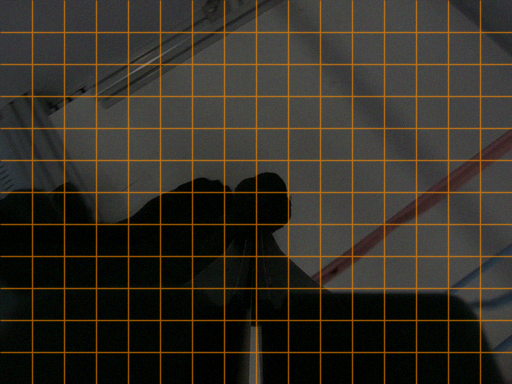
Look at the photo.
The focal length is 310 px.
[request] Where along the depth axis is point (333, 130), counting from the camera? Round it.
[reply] Estimated at 20 inches.
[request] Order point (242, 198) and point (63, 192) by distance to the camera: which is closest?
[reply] I'd say point (242, 198).
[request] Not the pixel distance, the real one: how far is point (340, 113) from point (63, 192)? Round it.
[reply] 19 inches
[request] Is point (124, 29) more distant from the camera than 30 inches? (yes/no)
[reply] no
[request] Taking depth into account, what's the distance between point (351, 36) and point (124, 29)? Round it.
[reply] ~16 inches
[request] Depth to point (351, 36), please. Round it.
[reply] Point (351, 36) sits about 22 inches away.
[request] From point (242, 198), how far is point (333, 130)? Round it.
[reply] approx 16 inches
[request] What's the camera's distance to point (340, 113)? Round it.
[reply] It's 20 inches away.
